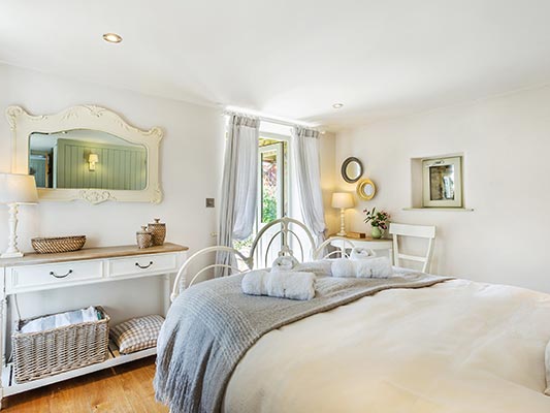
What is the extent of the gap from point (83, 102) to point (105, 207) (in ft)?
2.88

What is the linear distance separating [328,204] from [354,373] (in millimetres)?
3566

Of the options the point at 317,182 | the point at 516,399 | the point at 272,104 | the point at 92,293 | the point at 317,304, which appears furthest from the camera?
the point at 317,182

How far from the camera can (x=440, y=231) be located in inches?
136

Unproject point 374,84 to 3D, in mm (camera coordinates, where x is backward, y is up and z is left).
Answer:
(-2780, 1051, -854)

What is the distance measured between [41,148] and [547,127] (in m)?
4.16

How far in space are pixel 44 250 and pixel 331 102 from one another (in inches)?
109

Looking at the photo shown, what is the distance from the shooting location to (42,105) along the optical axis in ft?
8.48

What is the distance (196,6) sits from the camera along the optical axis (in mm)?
1728

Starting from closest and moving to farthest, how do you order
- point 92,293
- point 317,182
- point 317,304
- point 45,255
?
1. point 317,304
2. point 45,255
3. point 92,293
4. point 317,182

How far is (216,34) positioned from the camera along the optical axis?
6.59ft

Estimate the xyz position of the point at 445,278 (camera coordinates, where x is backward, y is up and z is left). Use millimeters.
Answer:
(-2053, -459, -1090)

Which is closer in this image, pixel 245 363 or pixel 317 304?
pixel 245 363

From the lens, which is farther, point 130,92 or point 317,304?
point 130,92

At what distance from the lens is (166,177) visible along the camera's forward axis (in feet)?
10.3

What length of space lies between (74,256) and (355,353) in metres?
2.04

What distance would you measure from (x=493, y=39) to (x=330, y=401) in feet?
7.53

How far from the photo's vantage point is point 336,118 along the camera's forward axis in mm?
3848

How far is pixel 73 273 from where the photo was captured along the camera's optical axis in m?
2.29

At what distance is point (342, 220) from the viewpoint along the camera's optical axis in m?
4.26

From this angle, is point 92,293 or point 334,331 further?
point 92,293

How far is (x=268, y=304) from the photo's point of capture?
1487 millimetres

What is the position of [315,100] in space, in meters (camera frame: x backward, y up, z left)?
(-3.23, 1.05, -0.40)
